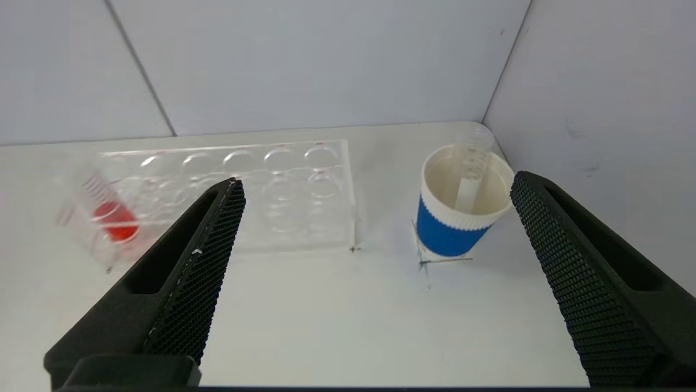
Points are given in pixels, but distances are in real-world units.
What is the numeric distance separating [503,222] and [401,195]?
0.365ft

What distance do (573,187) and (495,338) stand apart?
151 mm

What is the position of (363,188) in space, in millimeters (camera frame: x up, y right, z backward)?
(14, 14, -395)

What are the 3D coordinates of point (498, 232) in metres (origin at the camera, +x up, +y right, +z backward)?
(-0.032, 0.153, -0.365)

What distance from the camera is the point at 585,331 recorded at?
8.5cm

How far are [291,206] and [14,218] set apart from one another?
301 mm

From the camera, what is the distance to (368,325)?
304mm

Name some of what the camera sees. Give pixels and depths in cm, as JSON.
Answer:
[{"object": "empty tube", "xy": [470, 169], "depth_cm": 30.7}, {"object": "rack", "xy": [272, 191], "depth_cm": 30.9}]

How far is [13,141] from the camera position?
42.3cm

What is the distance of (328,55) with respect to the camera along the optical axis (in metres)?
0.377

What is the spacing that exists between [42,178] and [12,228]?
68mm

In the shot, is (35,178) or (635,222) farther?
(35,178)

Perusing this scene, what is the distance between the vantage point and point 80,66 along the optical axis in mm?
357

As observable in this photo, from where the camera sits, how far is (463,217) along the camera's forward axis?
10.76 inches

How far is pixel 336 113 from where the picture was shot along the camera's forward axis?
0.438 meters

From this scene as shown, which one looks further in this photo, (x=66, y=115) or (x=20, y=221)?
(x=66, y=115)

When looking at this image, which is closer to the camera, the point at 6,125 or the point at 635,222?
the point at 635,222

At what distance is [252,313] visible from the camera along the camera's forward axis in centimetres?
30.8
